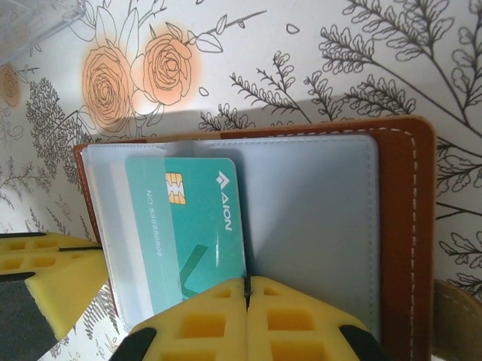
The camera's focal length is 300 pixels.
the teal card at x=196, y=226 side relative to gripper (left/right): left
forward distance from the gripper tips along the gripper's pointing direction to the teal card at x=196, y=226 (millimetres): 14
